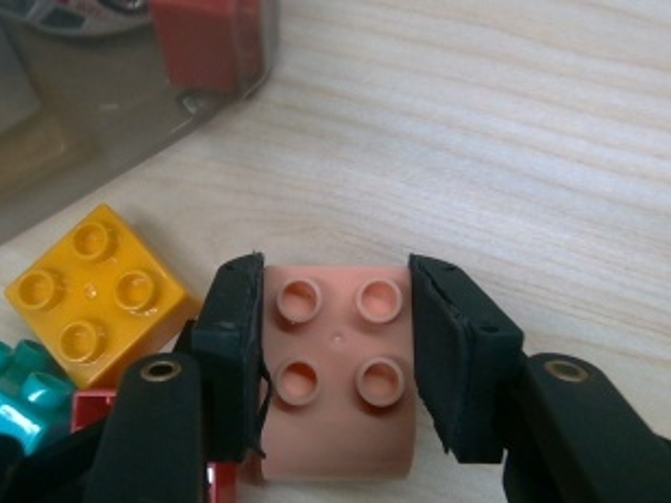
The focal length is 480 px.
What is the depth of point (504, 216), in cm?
12.6
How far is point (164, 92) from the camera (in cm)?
13.8
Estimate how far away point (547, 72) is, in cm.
13.5
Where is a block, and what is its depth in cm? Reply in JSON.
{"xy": [99, 299], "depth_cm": 10.8}
